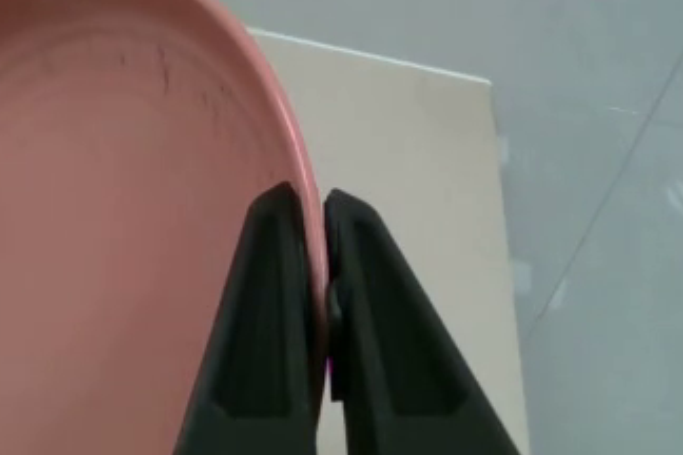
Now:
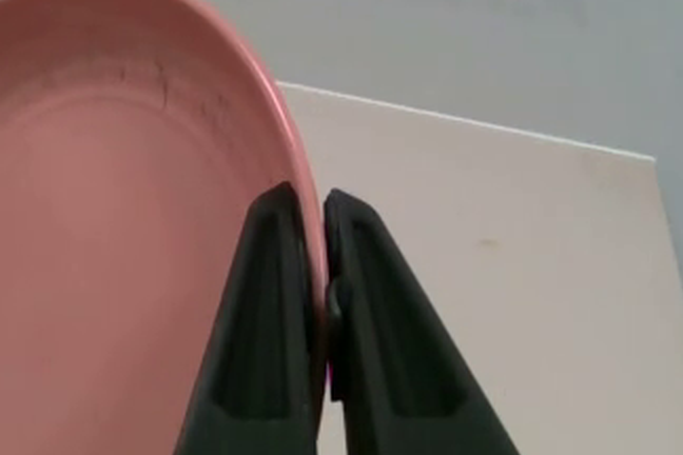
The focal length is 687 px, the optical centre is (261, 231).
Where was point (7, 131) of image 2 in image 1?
moved
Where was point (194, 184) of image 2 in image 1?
moved
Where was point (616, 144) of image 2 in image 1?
[452, 64]
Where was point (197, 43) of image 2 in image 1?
moved
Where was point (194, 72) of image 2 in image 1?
moved
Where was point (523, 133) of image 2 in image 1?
[355, 54]
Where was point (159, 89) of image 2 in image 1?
moved
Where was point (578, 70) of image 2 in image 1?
out of view
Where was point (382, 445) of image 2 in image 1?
on the gripper
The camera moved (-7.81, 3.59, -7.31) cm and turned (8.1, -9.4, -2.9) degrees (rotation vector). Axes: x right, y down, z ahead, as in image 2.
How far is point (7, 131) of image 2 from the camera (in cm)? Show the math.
Match in image 1: it moved, so can't triangulate
Depth by eye: about 18.1 cm
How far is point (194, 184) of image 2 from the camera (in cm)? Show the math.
Match in image 1: it moved, so can't triangulate
Depth by eye: about 14.9 cm
